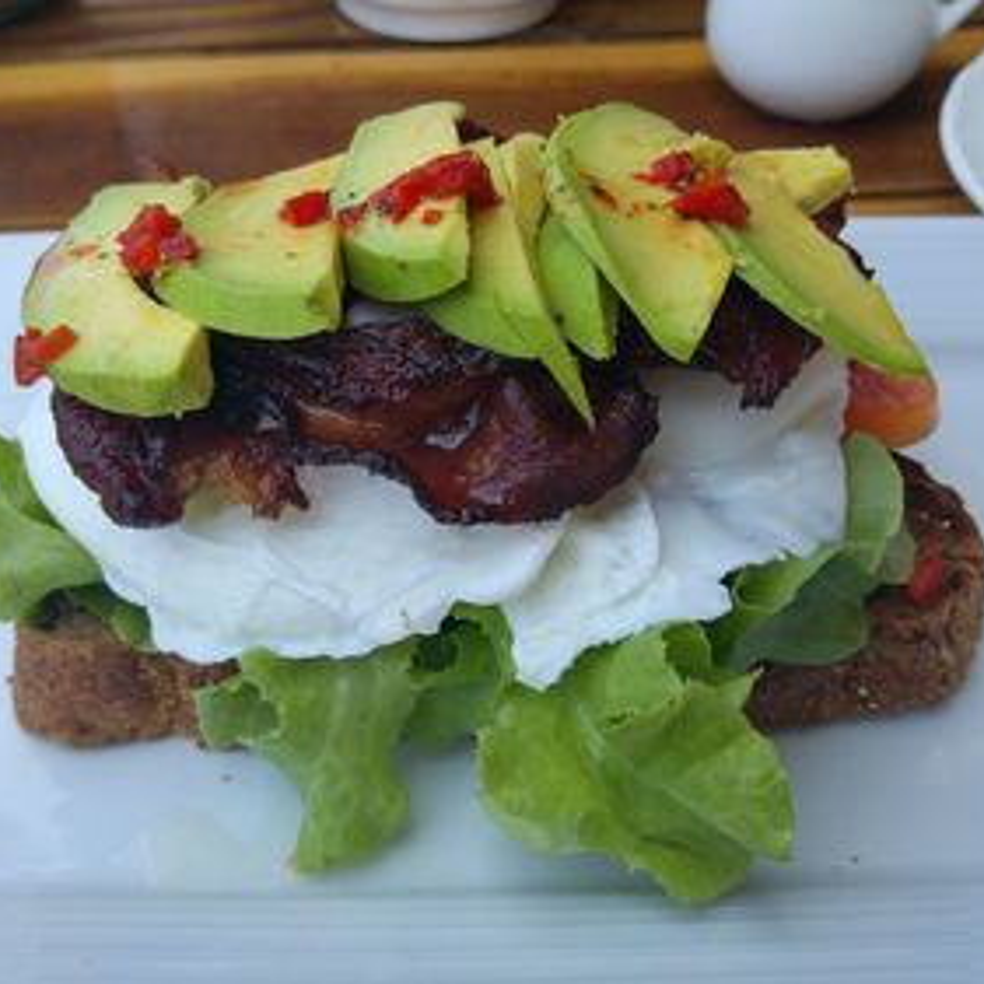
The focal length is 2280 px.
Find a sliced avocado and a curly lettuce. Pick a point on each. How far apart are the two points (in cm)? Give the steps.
Sliced avocado: at (506, 292), depth ~ 28.8 cm
Curly lettuce: at (460, 681), depth ~ 31.6 cm
Offset across the image ~ 5.2 cm
Depth offset = 31.6 - 28.8 = 2.8 cm
Distance = sqrt(offset across the image**2 + depth offset**2) = sqrt(5.2**2 + 2.8**2) = 5.9 cm
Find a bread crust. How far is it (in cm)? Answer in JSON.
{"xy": [782, 695], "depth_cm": 32.8}
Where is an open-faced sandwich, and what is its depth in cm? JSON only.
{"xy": [481, 481], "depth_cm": 29.9}
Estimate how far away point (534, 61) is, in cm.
51.7
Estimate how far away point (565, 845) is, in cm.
29.8
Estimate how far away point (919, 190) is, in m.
0.455
